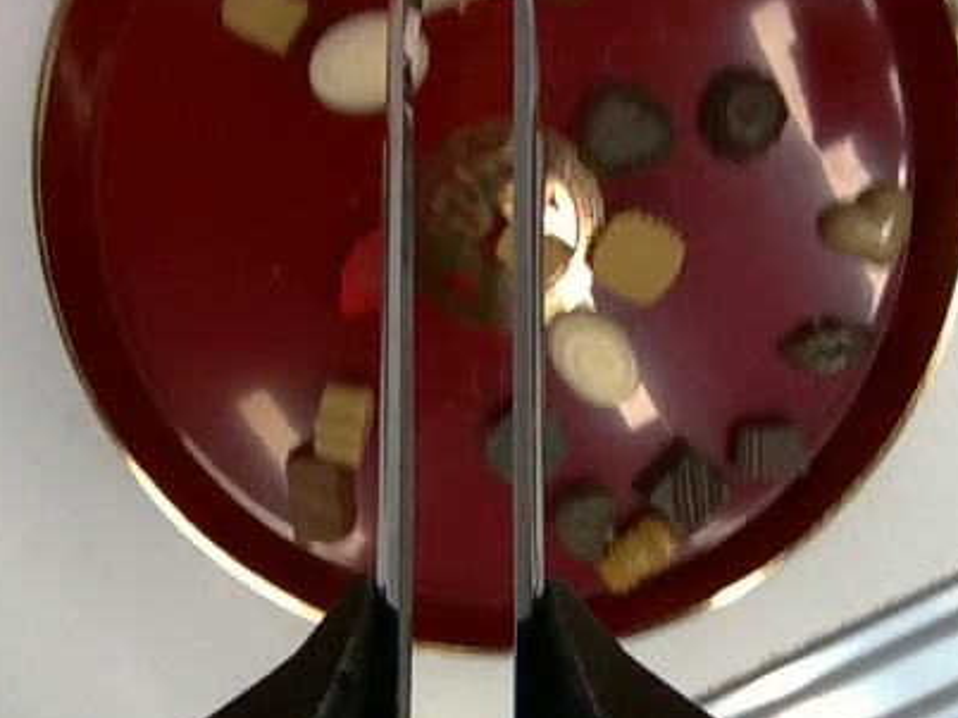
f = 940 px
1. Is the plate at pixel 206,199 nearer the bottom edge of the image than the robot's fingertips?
No.
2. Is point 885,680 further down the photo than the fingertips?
Yes.
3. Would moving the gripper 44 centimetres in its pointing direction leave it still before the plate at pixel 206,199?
No.
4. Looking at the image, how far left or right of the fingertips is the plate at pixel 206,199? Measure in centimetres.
left by 8.9
